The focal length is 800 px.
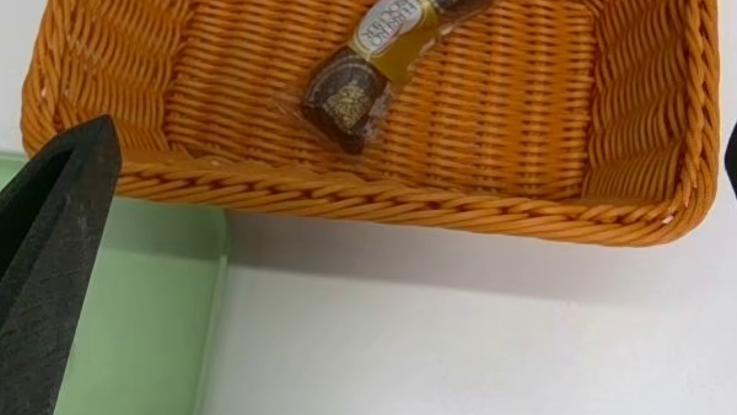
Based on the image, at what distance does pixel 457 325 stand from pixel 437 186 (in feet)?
0.23

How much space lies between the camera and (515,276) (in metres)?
0.41

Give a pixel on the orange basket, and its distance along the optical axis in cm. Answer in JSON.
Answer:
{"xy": [369, 205], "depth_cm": 32.3}

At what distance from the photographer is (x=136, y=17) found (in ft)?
1.31

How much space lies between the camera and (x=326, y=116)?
0.39 metres

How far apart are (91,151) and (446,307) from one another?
0.31m

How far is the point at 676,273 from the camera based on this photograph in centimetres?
40.4

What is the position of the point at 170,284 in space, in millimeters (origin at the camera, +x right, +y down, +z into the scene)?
(-101, 39, 403)

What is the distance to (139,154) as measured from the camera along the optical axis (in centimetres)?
35.8

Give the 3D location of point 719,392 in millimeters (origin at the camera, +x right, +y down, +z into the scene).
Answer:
(166, 88, 385)

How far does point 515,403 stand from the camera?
1.265 feet

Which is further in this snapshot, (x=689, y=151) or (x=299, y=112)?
(x=299, y=112)

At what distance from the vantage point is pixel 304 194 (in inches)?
12.77

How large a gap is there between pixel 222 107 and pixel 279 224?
0.07 metres

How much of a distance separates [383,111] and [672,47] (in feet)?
0.45

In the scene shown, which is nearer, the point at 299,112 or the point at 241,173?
the point at 241,173

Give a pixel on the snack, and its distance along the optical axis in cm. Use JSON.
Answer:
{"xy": [401, 36], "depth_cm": 38.7}

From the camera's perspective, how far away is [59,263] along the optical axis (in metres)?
0.09

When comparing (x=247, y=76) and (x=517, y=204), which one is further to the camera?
(x=247, y=76)
